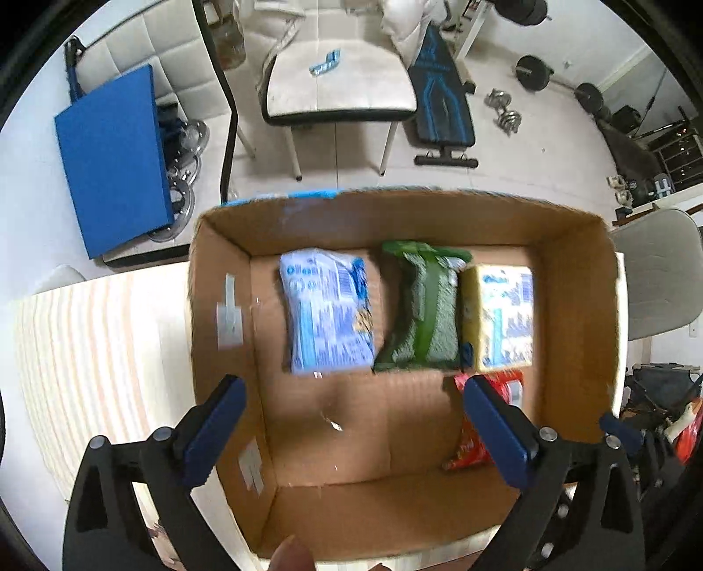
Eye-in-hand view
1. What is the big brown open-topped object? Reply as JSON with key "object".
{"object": "cardboard box"}
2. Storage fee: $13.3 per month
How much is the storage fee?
The storage fee is $13.3 per month.
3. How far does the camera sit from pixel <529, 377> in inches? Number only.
9
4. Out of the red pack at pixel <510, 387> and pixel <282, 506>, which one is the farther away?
red pack at pixel <510, 387>
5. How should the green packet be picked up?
Gently, gripping around its middle
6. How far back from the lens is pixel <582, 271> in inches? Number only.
7
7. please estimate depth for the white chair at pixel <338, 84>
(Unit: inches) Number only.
21
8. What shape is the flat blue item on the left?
Roughly rectangular
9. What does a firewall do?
A firewall filters network traffic to block unwanted connections.
